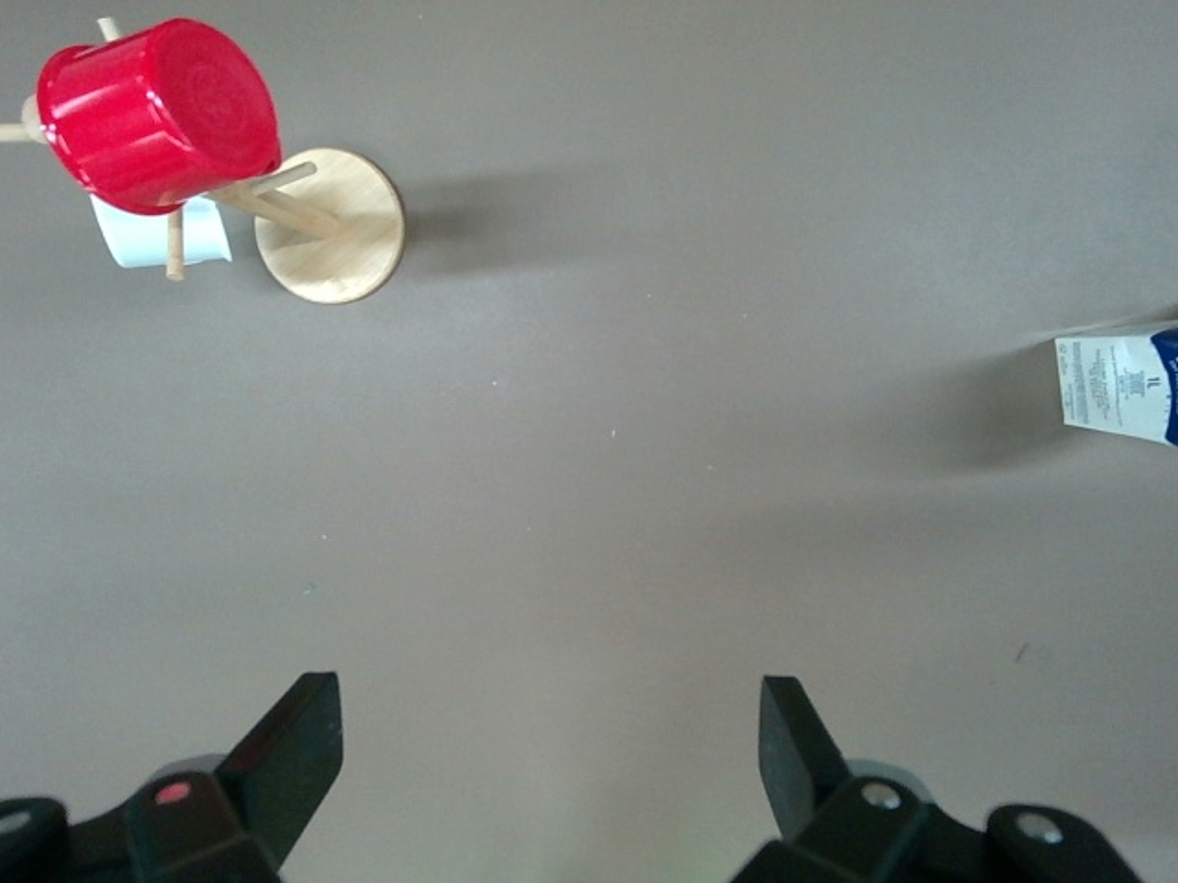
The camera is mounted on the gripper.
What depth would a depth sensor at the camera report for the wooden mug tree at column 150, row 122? 29.4 centimeters.
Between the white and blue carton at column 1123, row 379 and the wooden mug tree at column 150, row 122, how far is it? 59.7 centimeters.
